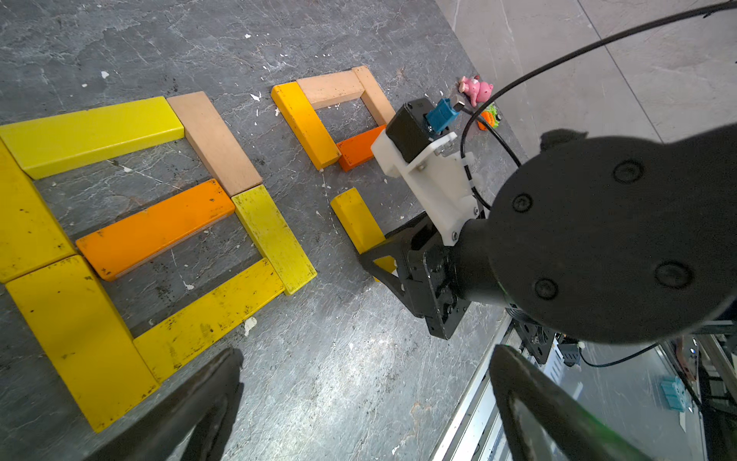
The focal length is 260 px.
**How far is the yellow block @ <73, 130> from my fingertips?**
The gap is 0.233 m.

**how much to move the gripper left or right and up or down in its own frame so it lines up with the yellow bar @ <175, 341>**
Go 0.122 m to the left and 0.050 m down.

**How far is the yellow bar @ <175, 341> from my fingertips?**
The gap is 0.141 m.

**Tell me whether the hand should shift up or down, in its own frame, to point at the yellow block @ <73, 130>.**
Go up.

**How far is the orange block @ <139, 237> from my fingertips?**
The gap is 0.174 m.

